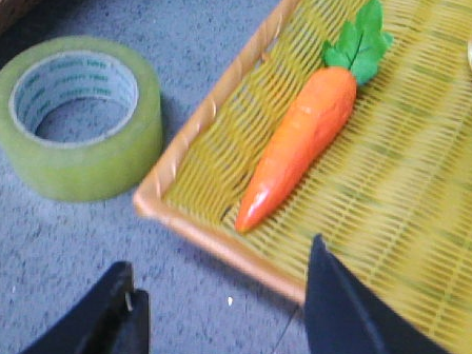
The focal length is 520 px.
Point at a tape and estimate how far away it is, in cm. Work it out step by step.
Location: (61, 71)
Endpoints: (68, 36), (79, 200)
Size in the image = √((79 - 68)² + (200 - 36)²) = 164 px
Physical size ≈ 11.6 cm
Distance from the camera = focal length × physical size / size in the image = 520 × 11.6 / 164 = 36.8 cm
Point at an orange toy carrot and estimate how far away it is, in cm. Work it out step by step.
Location: (318, 113)
Endpoints: (291, 105), (338, 132)
Size in the image = √((338 - 291)² + (132 - 105)²) = 54 px
Physical size ≈ 3.7 cm
Distance from the camera = focal length × physical size / size in the image = 520 × 3.7 / 54 = 35.6 cm
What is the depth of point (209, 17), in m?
0.45
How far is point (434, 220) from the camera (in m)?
0.34
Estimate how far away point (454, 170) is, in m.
0.36
